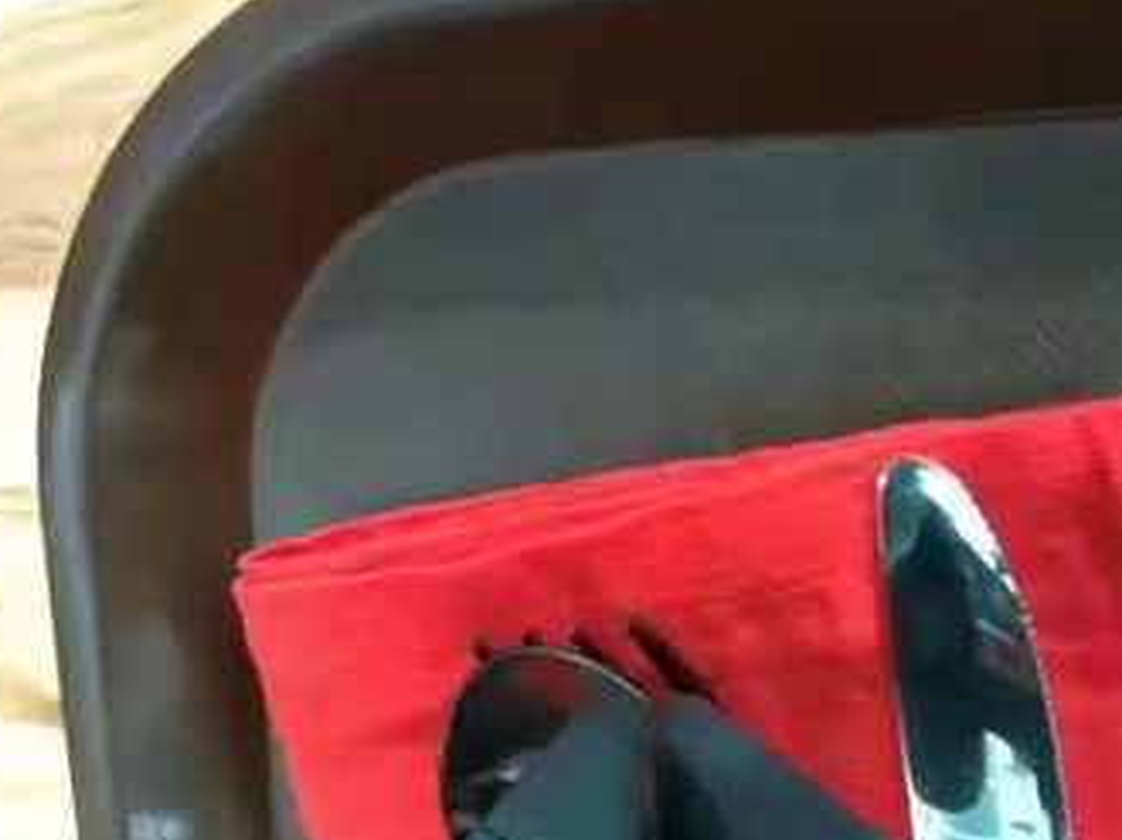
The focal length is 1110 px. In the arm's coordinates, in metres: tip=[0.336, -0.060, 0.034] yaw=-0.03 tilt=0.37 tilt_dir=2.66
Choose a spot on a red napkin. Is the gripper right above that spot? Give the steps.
Red napkin: at (719, 545)
Going straight down, the gripper lands at: (719, 668)
Error right in the picture ≈ 0.002 m
Error up in the picture ≈ 0.018 m
Picture right, in the arm's axes = (cos(yaw), sin(yaw)) = (cos(-0.03), sin(-0.03)) = (1.000, -0.030)
Picture up, in the arm's axes = (-sin(yaw), cos(yaw)) = (0.030, 1.000)
Move = error right × picture right + error up × picture up = 0.002 × (1.000, -0.030) + 0.018 × (0.030, 1.000) = (0.003, 0.018) m
New position = tip + move = (0.336, -0.060) + (0.003, 0.018) = (0.339, -0.042) m
Length of the move = √(0.003² + 0.018²) = 0.018 m
Lined up (within 0.02 m)? 0.018 < 0.02, so yes
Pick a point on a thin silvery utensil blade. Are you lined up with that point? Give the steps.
Thin silvery utensil blade: at (974, 719)
Going straight down, the gripper lands at: (719, 668)
Error right in the picture ≈ 0.030 m
Error up in the picture ≈ 0.003 m
Picture right, in the arm's axes = (cos(yaw), sin(yaw)) = (cos(-0.03), sin(-0.03)) = (1.000, -0.030)
Picture up, in the arm's axes = (-sin(yaw), cos(yaw)) = (0.030, 1.000)
Move = error right × picture right + error up × picture up = 0.030 × (1.000, -0.030) + 0.003 × (0.030, 1.000) = (0.030, 0.002) m
New position = tip + move = (0.336, -0.060) + (0.030, 0.002) = (0.366, -0.058) m
Length of the move = √(0.030² + 0.002²) = 0.030 m
Lined up (within 0.02 m)? 0.030 ≥ 0.02, so no
